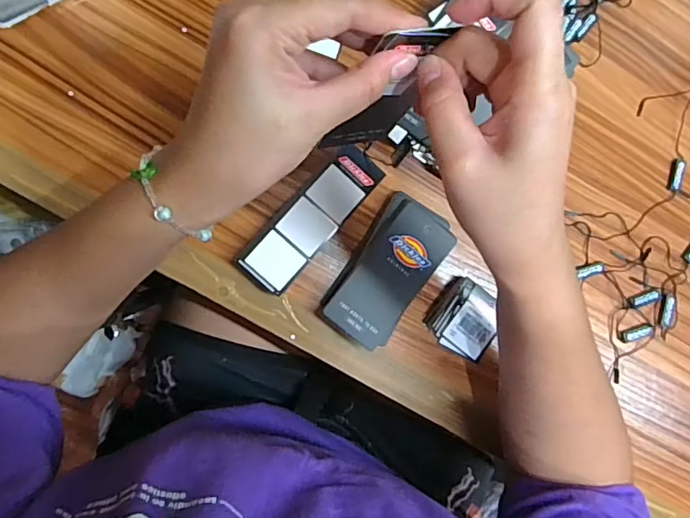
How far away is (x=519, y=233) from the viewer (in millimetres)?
226

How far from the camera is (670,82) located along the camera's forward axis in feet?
1.453

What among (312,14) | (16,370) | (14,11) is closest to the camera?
(312,14)

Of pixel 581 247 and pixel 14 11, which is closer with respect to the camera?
pixel 14 11

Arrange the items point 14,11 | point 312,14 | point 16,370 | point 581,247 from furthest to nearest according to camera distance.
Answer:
point 581,247 → point 14,11 → point 16,370 → point 312,14

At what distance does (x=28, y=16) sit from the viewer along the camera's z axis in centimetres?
37.2

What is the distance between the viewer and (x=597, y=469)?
32.3 cm

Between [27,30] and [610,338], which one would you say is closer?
[27,30]

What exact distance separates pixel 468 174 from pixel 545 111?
0.038m

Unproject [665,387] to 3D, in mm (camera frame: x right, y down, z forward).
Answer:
(276, 111, 440)

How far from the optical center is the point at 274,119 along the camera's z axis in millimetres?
215

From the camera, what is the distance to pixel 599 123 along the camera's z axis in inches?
17.19

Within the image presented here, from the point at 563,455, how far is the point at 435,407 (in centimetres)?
11.3

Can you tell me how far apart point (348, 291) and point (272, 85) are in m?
0.202

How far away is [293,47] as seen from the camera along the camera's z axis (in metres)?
0.203

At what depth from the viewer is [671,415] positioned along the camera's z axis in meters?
0.442

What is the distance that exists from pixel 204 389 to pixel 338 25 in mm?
379

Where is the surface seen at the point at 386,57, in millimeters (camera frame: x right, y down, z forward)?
(18, -88, 223)

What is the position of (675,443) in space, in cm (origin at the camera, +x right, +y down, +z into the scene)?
(28.7, 16.1, 44.4)

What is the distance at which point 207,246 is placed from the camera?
1.266 feet

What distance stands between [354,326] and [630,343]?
0.244 m

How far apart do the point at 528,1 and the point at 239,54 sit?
0.111 meters

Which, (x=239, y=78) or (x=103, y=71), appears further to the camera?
(x=103, y=71)
